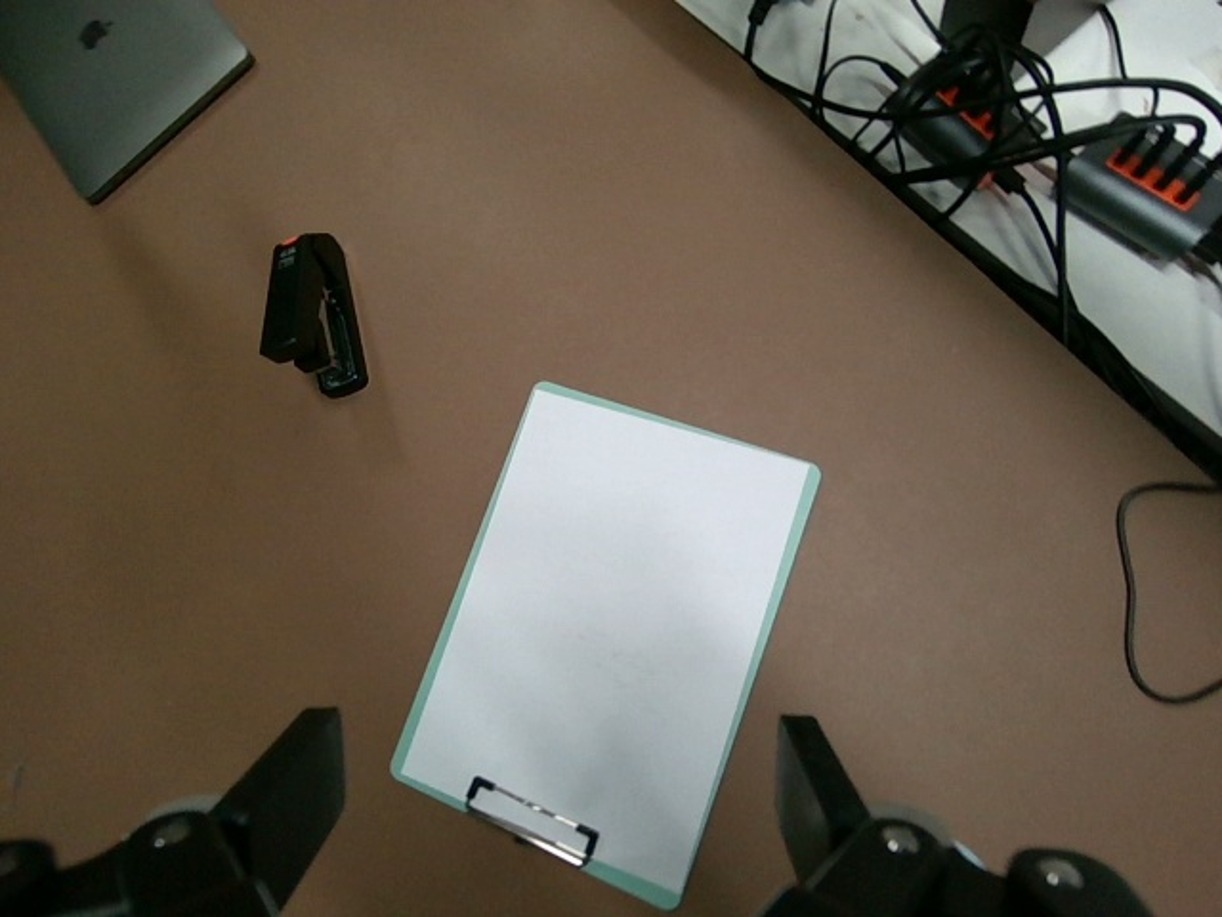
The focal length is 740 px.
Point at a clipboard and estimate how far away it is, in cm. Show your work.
Location: (611, 642)
Edge pixels: (531, 843), (683, 425)
Size in the image = sqrt((683 - 531)^2 + (843 - 425)^2) = 445 px
Actual size ≈ 30.4 cm
Depth = focal length * actual size / size in the image = 740 * 30.4 / 445 = 50.6 cm
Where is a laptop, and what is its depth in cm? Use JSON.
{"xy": [113, 77], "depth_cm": 71.6}
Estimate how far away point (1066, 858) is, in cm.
9.7
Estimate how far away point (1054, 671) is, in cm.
45.4
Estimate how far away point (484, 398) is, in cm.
57.4
